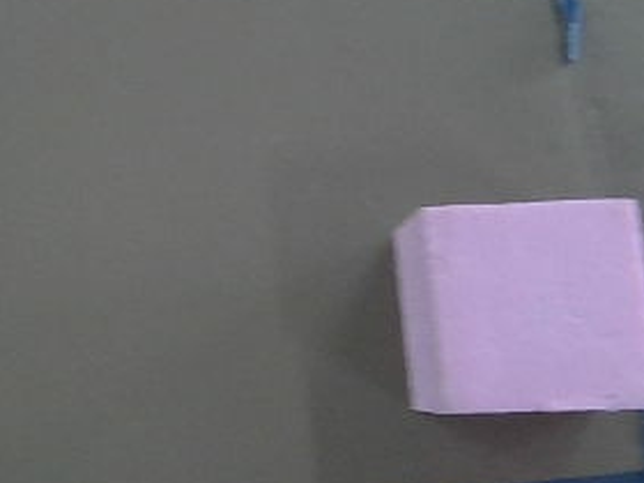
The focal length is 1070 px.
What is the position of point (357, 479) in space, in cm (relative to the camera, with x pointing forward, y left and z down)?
(36.8, -1.1, 8.0)

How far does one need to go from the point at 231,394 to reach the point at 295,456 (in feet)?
0.10

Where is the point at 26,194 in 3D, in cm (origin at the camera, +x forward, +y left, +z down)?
(37.0, 10.5, -1.6)

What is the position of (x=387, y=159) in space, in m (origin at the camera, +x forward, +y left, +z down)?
(0.384, -0.023, -0.029)

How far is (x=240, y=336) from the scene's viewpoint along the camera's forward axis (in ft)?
1.22

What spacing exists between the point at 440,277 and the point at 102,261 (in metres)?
0.12

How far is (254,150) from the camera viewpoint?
0.38 m

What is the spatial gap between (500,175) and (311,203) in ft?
0.22

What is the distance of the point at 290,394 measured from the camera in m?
0.37

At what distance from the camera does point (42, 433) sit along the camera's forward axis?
360 millimetres

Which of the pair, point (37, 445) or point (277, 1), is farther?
point (277, 1)

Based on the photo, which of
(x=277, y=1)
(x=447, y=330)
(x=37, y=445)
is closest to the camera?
(x=447, y=330)

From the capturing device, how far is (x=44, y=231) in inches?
14.53

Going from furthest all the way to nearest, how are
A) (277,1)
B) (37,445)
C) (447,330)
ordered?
(277,1), (37,445), (447,330)

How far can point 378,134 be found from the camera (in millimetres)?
385

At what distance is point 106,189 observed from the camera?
1.225ft

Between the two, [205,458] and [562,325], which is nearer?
[562,325]

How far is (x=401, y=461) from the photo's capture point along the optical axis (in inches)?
14.59

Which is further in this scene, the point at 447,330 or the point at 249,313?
the point at 249,313

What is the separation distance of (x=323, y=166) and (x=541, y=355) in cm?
10.6

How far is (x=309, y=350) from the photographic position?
0.37m

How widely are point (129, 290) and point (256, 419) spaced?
6.2 cm

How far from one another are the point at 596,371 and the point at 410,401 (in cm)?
7.4
